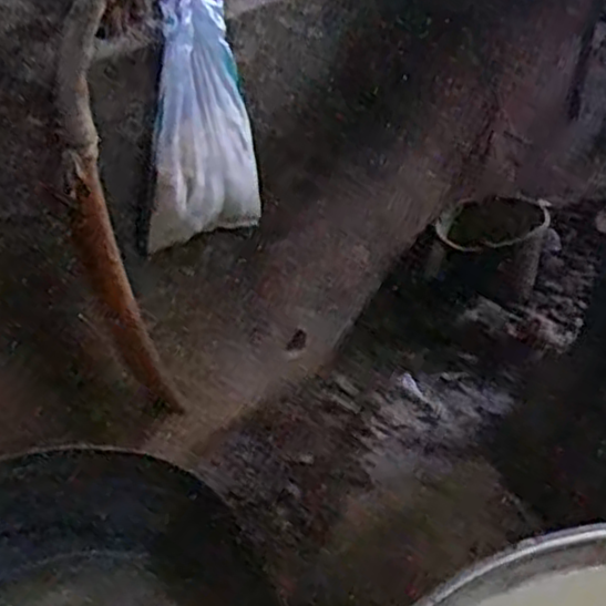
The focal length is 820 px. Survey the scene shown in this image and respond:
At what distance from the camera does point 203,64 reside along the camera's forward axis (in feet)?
4.676

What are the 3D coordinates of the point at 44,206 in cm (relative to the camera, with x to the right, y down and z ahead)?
(-42.2, -15.7, 135.3)

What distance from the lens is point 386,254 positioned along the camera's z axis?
83.28 inches

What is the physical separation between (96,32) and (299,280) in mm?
898

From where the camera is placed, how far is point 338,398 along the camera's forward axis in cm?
204.7

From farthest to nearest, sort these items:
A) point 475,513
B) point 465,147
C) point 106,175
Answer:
point 465,147 → point 475,513 → point 106,175

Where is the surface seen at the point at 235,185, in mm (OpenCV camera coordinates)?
(-130, -226, 1595)

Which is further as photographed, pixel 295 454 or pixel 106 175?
pixel 295 454

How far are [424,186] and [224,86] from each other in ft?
2.605

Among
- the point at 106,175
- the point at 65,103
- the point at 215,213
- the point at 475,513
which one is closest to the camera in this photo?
the point at 65,103

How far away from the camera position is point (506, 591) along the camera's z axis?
789mm

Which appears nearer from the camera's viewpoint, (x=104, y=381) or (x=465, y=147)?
(x=104, y=381)

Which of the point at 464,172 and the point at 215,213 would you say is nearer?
the point at 215,213

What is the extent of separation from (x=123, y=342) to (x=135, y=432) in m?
0.207

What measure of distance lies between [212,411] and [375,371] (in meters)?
0.436

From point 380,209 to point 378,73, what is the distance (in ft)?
1.088

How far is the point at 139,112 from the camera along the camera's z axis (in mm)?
1403

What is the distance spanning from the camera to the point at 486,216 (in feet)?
7.237

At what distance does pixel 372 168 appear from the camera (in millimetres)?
2056

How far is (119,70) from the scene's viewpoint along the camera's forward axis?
132.2 cm

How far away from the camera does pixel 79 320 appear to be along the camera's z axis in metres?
1.433

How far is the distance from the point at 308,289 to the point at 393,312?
25.2 cm

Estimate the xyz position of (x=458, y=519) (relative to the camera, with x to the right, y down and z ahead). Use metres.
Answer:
(0.367, 0.511, 1.928)
